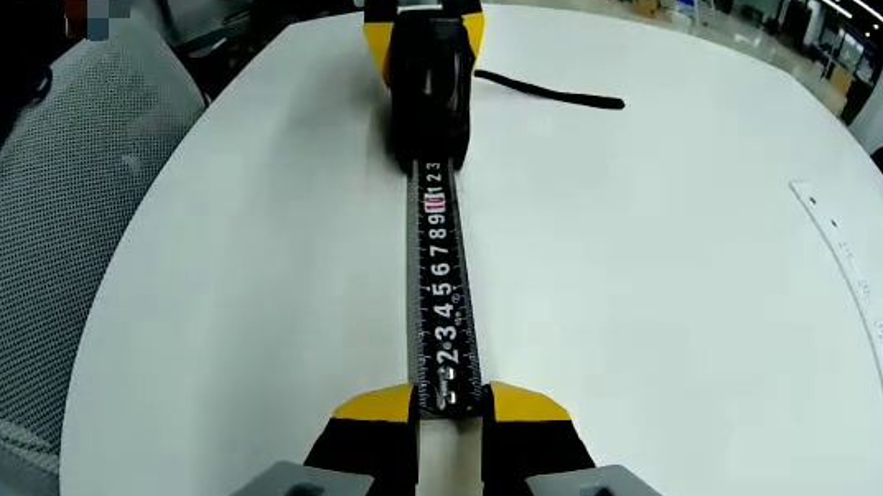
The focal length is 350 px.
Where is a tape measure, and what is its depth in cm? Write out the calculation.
Pixel: (442, 312)
Endpoints: (411, 291), (469, 287)
Size in the image = √((469 − 411)² + (291 − 287)²) = 58 px
Actual size ≈ 2.4 cm
Depth = focal length × actual size ÷ size in the image = 350 × 2.4 ÷ 58 = 14.5 cm
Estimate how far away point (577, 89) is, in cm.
29.8
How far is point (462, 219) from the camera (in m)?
0.189
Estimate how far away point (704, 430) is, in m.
0.105
